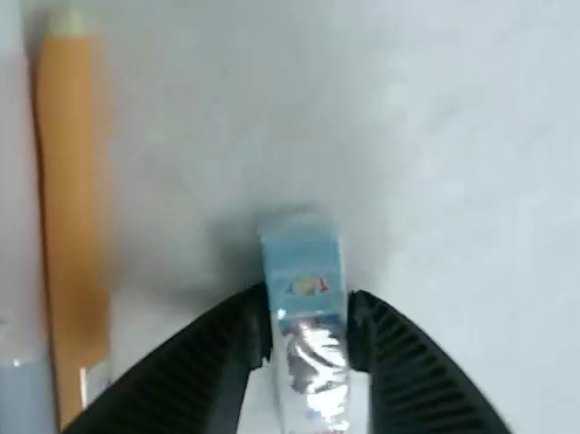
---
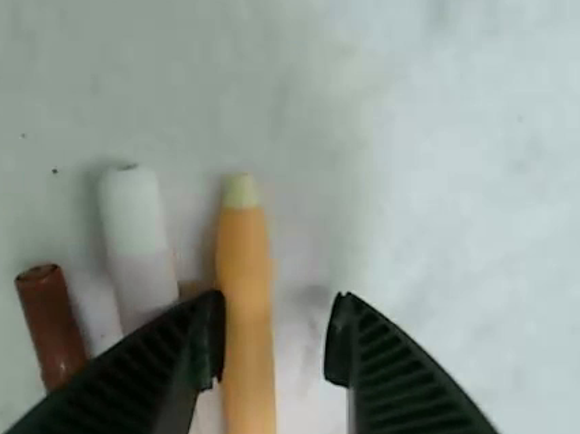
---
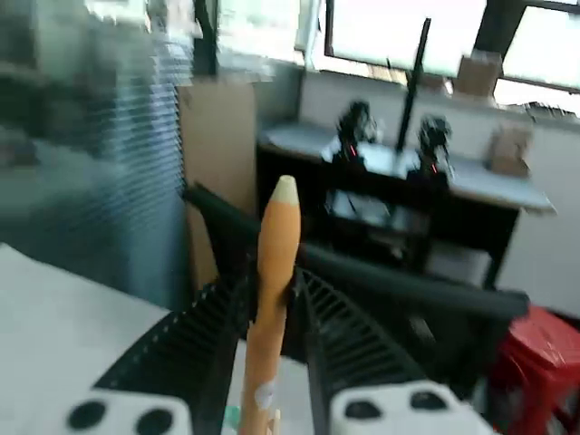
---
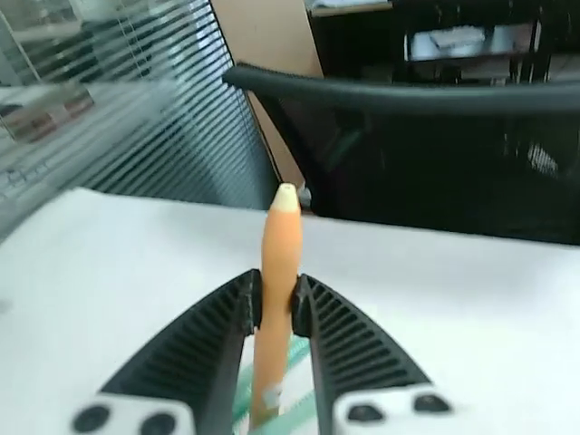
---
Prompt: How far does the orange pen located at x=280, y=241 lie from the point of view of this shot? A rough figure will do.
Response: The camera is 123 mm from the orange pen located at x=280, y=241.

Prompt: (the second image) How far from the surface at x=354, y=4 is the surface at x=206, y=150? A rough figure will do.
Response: The distance is about 41 mm.

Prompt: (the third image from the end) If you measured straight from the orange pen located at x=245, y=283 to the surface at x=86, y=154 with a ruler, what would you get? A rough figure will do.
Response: About 43 mm.

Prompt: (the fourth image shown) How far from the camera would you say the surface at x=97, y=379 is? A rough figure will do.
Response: Around 448 mm.

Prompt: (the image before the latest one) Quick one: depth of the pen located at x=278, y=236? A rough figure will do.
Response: Roughly 124 mm.

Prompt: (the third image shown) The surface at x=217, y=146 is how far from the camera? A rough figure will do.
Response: Roughly 1632 mm.

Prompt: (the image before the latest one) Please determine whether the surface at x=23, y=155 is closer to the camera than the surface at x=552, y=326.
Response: Yes.

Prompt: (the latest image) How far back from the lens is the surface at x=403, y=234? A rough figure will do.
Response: Estimated at 515 mm.

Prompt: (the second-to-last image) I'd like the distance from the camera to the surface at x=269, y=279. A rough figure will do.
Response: Around 130 mm.

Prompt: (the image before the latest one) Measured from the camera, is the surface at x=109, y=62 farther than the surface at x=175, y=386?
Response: Yes.

